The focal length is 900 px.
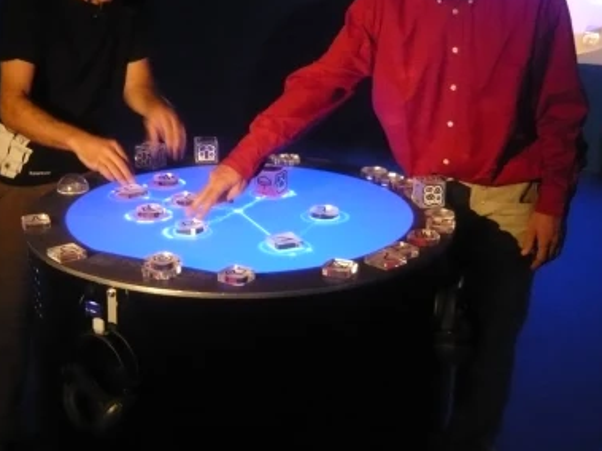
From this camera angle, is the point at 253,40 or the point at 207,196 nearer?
the point at 207,196

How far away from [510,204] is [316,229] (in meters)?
0.62

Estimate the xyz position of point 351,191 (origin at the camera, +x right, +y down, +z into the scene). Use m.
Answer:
(0.11, -0.08, 2.06)

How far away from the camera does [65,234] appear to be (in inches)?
66.4

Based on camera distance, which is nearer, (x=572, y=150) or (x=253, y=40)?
(x=572, y=150)

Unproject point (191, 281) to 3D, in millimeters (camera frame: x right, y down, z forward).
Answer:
(-180, 92, 1474)

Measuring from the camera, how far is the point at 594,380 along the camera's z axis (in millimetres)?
3127

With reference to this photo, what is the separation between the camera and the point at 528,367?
10.5 ft

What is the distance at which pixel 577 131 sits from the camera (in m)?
2.12

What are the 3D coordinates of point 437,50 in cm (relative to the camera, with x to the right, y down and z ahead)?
(31, -40, 207)

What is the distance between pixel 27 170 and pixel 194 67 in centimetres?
419

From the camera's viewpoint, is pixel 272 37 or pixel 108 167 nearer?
pixel 108 167

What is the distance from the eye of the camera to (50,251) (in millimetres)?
1575

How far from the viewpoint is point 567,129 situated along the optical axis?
6.94 ft

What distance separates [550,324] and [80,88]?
2.11m

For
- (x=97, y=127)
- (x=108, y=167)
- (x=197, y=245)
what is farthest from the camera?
(x=97, y=127)

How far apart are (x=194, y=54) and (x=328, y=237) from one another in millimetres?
4739

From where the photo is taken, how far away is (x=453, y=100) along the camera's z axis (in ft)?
6.92

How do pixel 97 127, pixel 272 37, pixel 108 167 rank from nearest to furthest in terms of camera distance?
pixel 108 167 → pixel 97 127 → pixel 272 37

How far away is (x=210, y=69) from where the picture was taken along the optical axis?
6.31 m

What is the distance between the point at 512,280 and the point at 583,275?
1.94 metres

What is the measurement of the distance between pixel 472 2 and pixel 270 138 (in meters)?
0.55

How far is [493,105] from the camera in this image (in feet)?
6.88
